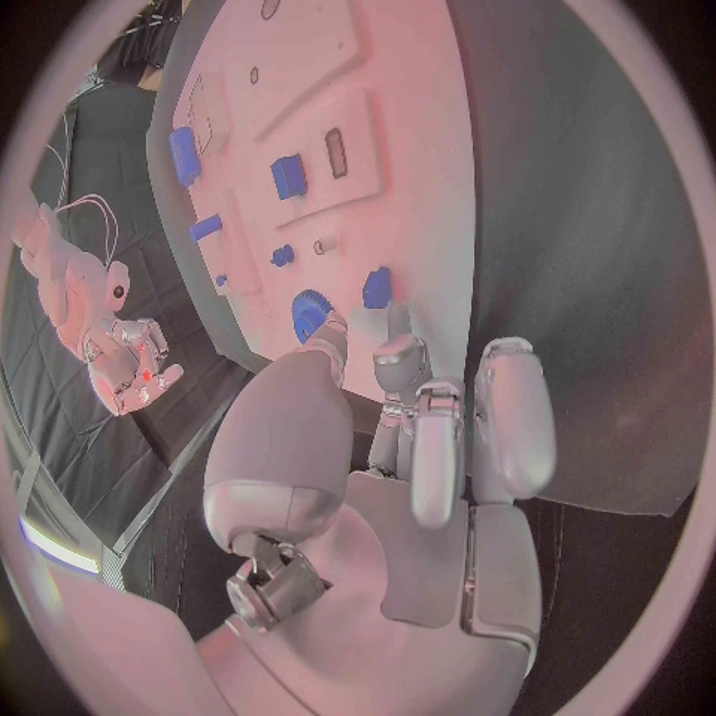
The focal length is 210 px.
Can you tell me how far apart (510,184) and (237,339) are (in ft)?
1.61

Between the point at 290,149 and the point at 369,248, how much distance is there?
0.08 metres

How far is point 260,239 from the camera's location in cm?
18.7

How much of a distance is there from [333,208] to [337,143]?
0.04 m

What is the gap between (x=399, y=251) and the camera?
12.0 centimetres

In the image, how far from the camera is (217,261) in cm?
24.4

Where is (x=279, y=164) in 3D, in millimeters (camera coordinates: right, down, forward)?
(-53, -101, 102)

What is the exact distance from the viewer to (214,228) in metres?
0.18

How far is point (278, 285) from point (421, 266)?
16.4 centimetres

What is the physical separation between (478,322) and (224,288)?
33.9 centimetres

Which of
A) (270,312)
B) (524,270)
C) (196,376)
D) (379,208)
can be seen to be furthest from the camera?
(196,376)

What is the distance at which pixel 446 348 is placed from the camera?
0.14 metres

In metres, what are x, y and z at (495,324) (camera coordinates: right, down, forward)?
(0.085, -0.018, 0.112)

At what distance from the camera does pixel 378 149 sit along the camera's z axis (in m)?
0.09

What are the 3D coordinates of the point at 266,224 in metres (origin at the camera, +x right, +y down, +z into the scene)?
(-0.092, -0.105, 0.167)

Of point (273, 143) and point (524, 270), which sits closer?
point (524, 270)

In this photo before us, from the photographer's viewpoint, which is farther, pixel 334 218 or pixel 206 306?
pixel 206 306

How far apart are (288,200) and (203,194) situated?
0.20m

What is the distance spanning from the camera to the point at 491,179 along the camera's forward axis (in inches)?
2.97

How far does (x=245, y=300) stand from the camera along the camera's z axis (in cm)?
28.3

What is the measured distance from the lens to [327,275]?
0.17 m

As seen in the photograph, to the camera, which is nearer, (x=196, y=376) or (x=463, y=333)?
(x=463, y=333)

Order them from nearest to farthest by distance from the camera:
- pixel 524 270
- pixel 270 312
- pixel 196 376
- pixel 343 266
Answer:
pixel 524 270 < pixel 343 266 < pixel 270 312 < pixel 196 376
